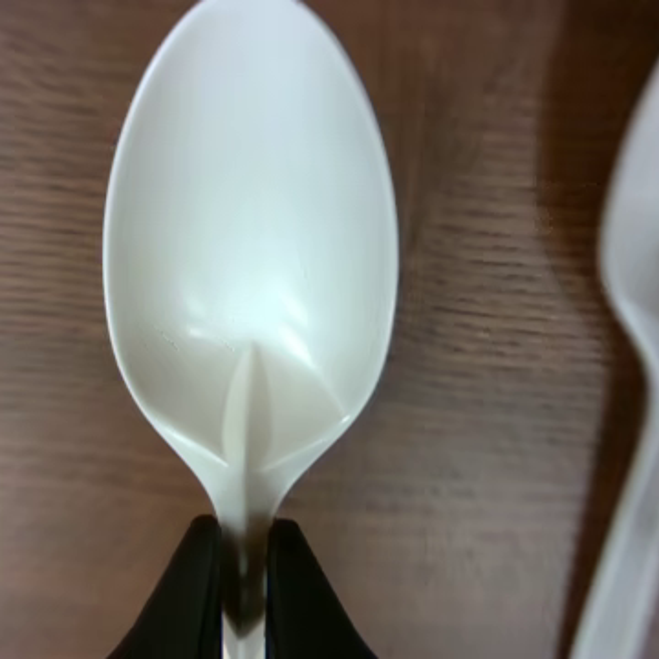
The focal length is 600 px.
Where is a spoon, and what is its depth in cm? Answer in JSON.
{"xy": [251, 240], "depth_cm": 8.6}
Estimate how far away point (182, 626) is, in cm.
6.0
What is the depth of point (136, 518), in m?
0.107
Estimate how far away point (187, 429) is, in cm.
8.9
